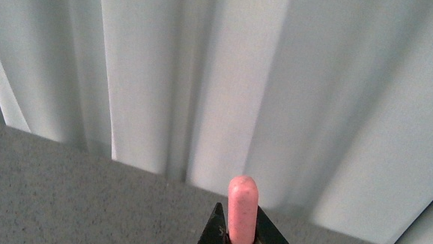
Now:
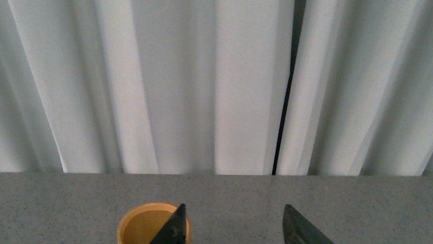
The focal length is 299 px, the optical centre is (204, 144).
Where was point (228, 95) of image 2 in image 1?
[395, 128]
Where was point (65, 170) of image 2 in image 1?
[114, 157]
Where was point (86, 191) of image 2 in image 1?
[134, 197]
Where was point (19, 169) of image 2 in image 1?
[59, 138]
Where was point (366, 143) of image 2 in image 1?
out of view
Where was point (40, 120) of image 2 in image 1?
[97, 82]
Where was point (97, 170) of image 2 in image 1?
[154, 168]
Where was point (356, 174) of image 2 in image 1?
out of view
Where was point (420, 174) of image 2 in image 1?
out of view
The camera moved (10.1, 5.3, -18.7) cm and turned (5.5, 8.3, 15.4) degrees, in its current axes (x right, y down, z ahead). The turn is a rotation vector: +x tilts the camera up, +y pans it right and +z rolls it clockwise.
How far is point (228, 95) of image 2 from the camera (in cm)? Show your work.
Match in image 1: (395, 128)
Lens distortion: small
Without the rotation = (395, 128) rotated by (-5.5, -8.3, -15.4) degrees = (332, 116)
Parallax in x = 332 − 228 = 104 px
Pixels from centre = 332 − 204 = 128 px
Depth = (focal length × move right − pixels from centre × move ahead) / parallax = (299 × 10.1 − 128 × (-18.7)) / 104 = (3019.9 − (-2393.6)) / 104 = 5413.5 / 104 = 52.1 cm
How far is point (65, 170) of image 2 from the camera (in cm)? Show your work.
Match in image 1: (114, 157)
Lens distortion: small
Without the rotation = (114, 157) rotated by (-5.5, -8.3, -15.4) degrees = (75, 218)
Parallax in y = 218 − 170 = 48 px
Pixels from centre = 218 − 144 = 74 px
Depth = (focal length × move down − pixels from centre × move ahead) / parallax = (299 × 5.3 − 74 × (-18.7)) / 48 = (1584.7 − (-1383.8)) / 48 = 2968.5 / 48 = 61.8 cm
